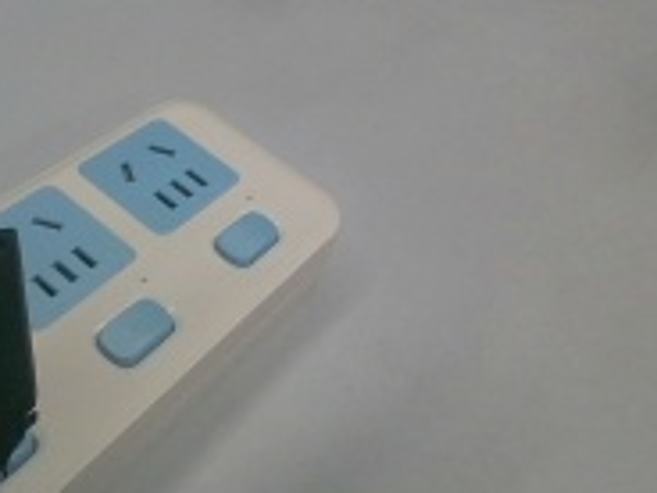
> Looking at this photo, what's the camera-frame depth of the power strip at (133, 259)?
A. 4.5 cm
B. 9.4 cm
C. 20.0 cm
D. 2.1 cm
C.
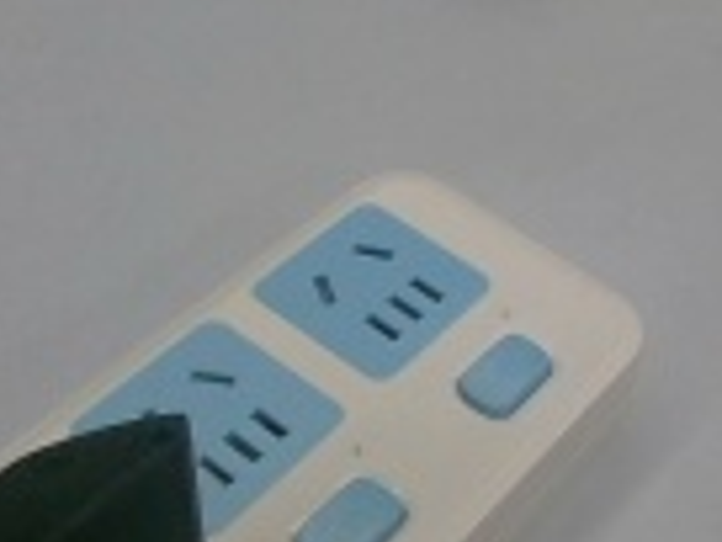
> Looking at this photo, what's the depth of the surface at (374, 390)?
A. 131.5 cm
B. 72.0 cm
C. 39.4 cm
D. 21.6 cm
D.
